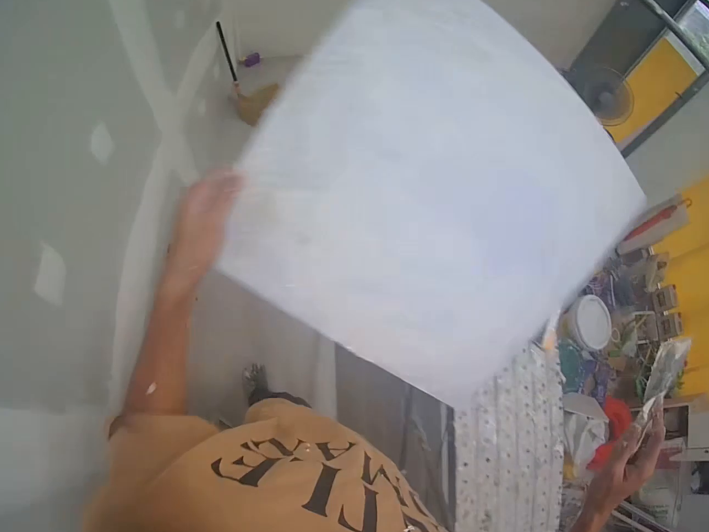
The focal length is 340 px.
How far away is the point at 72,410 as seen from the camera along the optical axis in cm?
67.6

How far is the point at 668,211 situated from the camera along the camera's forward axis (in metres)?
1.389

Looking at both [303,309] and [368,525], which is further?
[303,309]

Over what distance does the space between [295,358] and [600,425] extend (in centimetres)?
153.6

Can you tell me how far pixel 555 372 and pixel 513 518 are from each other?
1.415 ft

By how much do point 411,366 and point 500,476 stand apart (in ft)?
1.854

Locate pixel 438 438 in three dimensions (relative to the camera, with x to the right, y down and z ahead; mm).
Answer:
(201, 404, 711)

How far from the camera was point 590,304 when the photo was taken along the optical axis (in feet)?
4.444

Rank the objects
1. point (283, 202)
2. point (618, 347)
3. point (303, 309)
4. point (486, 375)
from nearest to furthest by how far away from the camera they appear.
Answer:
point (283, 202)
point (303, 309)
point (486, 375)
point (618, 347)

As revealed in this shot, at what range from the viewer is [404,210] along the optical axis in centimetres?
34.9

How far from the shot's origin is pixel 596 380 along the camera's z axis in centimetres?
143.7

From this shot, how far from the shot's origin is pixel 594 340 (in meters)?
1.352

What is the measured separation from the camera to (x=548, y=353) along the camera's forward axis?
0.829 metres

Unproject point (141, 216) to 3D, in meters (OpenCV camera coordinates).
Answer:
(-0.689, -0.176, 0.939)

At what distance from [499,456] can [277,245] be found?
0.766 meters

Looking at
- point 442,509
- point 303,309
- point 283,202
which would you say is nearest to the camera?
point 283,202

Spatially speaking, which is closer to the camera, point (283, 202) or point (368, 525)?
point (368, 525)

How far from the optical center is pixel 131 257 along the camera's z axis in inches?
34.90

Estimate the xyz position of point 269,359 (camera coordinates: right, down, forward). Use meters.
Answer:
(-0.403, 0.437, 1.515)

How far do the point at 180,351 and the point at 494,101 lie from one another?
1.472ft

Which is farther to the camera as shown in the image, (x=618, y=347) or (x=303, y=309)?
(x=618, y=347)

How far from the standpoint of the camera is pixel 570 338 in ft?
4.421

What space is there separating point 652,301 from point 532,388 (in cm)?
147.1
